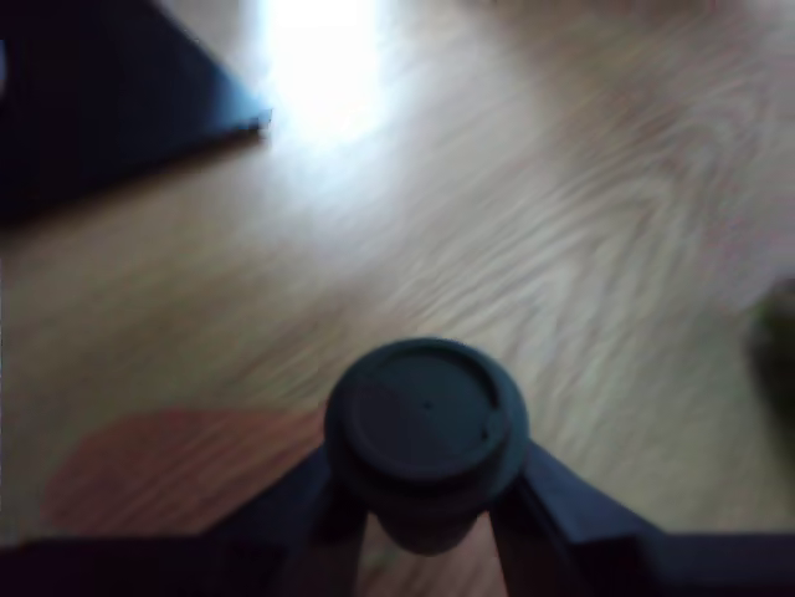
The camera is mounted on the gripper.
Query: Give the 3D distance separating the wood-grain table @ [522, 224] and the dark grey coffee capsule @ [425, 430]. In meters, please.
Result: 0.149
Query: What would you say the width of the dark grey coffee capsule @ [425, 430] is? In meters, please.
Result: 0.030
Query: What distance is the wood-grain table @ [522, 224] from the camera at? In meters, please.
Result: 0.220
Query: How far into the scene is the dark grey coffee capsule @ [425, 430], counting from the camera? In meters, please.
Result: 0.087
